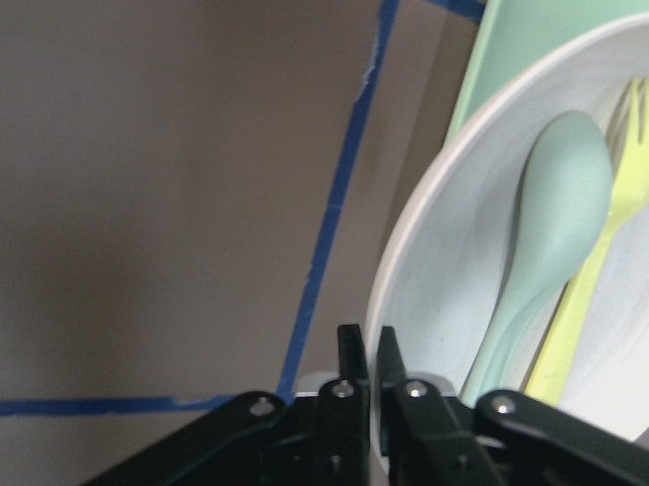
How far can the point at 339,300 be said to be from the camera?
11.02 inches

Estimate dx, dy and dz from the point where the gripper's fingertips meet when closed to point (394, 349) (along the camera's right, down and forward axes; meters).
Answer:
(0.006, -0.007, -0.022)

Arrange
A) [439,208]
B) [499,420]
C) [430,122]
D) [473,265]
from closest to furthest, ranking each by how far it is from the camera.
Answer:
[499,420] < [439,208] < [473,265] < [430,122]

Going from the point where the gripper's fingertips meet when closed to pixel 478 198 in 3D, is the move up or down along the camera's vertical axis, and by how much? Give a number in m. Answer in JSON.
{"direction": "up", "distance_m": 0.053}

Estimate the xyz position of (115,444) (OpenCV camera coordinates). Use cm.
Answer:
(-11.7, 11.0, 25.4)

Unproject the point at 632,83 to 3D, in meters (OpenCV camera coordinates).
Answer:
(0.107, -0.056, 0.168)

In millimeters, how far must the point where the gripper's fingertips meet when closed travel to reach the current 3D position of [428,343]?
28

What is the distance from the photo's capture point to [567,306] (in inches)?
7.66

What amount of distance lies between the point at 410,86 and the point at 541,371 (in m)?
0.155

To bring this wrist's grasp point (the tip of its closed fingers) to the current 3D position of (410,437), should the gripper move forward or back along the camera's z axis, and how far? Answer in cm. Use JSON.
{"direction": "back", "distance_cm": 6.2}

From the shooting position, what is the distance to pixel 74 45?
19.1 centimetres

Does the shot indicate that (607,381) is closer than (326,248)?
Yes

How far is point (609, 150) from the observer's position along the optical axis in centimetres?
17.4

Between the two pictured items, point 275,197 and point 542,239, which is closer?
point 542,239

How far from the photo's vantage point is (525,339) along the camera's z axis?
0.195 m

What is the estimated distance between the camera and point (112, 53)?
197 mm

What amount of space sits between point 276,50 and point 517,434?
0.191m

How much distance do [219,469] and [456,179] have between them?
0.104 metres

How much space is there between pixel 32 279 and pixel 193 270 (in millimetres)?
70

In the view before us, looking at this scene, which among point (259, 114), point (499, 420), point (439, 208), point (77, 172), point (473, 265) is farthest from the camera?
point (259, 114)

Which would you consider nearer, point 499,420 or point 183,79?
point 499,420

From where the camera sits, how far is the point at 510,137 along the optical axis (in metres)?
0.152

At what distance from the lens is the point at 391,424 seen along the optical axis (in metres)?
0.117

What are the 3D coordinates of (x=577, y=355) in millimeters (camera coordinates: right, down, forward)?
(110, 52, 212)

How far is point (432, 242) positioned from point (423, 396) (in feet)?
0.193

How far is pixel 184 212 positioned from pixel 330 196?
76mm

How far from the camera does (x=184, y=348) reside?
252 millimetres
